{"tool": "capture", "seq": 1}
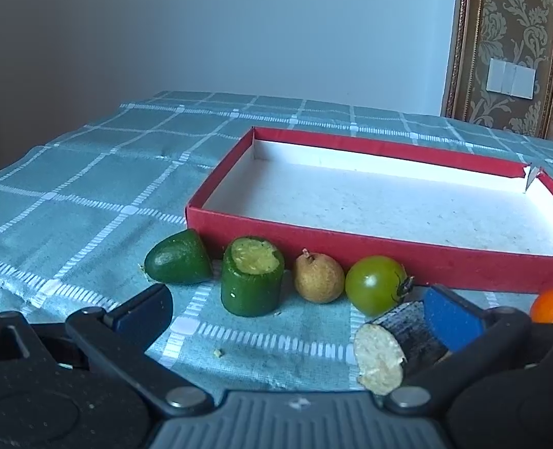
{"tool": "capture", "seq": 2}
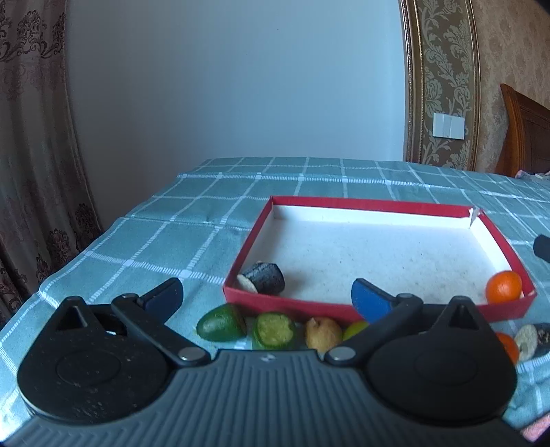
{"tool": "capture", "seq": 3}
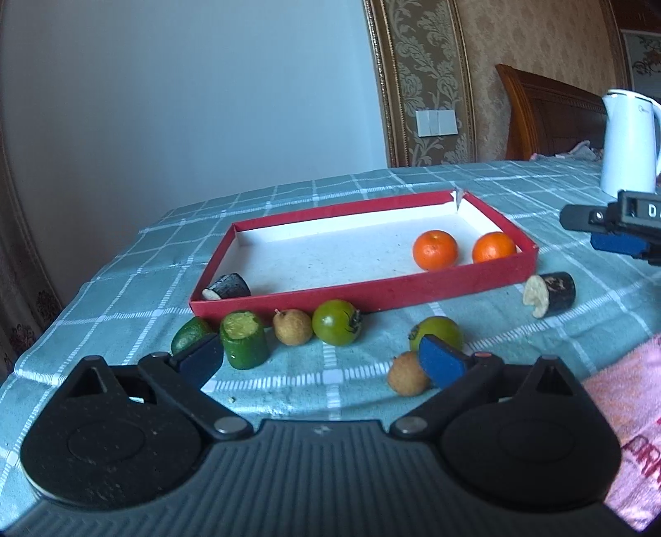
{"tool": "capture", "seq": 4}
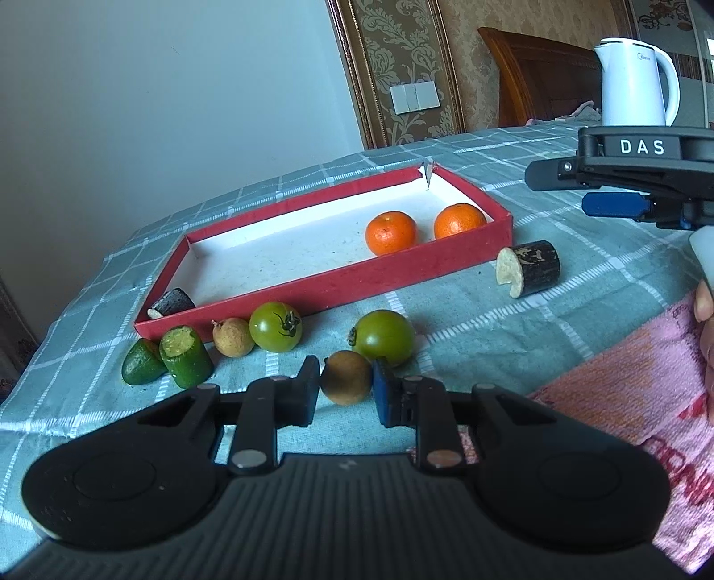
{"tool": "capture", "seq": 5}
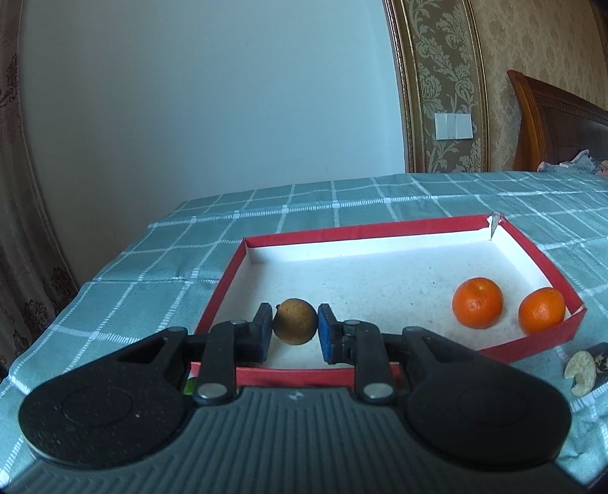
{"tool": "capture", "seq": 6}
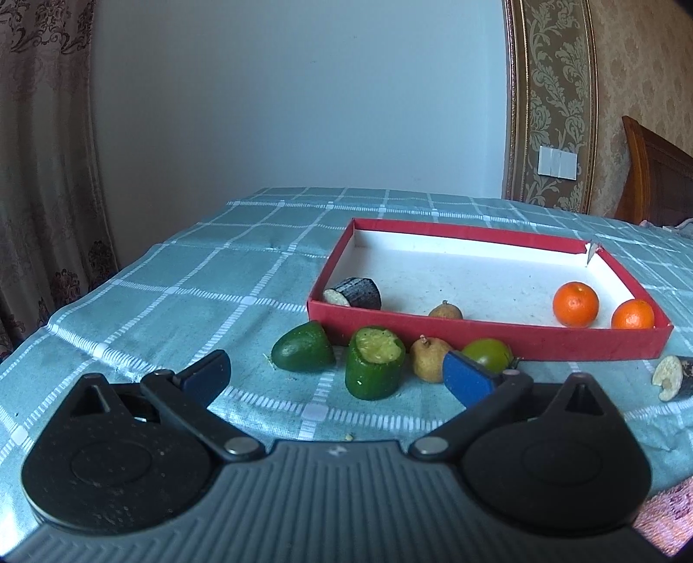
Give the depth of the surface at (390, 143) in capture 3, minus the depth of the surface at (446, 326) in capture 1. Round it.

77 centimeters

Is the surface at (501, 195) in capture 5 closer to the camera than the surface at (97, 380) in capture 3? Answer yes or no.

no

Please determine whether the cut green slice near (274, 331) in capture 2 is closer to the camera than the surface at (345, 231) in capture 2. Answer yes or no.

yes

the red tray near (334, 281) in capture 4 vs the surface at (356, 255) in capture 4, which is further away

the surface at (356, 255) in capture 4

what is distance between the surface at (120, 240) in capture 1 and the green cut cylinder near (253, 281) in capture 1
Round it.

approximately 11 centimeters

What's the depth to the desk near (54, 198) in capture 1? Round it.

approximately 30 centimeters

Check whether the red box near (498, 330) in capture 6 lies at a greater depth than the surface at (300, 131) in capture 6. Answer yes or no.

no

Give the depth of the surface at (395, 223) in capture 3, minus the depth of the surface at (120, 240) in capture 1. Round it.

15 centimeters

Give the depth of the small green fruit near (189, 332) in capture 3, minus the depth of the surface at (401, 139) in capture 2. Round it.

-60 centimeters

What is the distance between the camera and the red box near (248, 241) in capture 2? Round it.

approximately 27 centimeters

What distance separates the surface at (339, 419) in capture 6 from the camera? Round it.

approximately 16 centimeters

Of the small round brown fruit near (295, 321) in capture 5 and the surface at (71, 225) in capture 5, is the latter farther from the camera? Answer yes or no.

yes

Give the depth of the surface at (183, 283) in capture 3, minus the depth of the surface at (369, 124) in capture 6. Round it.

-46 centimeters

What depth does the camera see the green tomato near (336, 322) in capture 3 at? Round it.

approximately 21 centimeters

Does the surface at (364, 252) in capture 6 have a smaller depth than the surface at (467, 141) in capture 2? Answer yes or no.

yes

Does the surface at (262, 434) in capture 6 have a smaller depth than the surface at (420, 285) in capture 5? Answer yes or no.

yes

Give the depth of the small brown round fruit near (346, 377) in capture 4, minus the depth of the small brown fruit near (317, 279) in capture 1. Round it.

-5 centimeters

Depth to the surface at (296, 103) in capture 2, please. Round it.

approximately 78 centimeters

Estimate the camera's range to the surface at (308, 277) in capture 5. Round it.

approximately 30 centimeters

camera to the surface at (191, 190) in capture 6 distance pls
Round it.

approximately 85 centimeters

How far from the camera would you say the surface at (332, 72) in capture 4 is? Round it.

approximately 82 centimeters

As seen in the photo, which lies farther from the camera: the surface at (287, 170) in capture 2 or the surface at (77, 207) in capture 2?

the surface at (77, 207) in capture 2

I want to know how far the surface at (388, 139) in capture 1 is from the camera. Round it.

approximately 51 centimeters

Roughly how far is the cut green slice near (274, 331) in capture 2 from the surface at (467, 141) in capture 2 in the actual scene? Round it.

approximately 107 centimeters

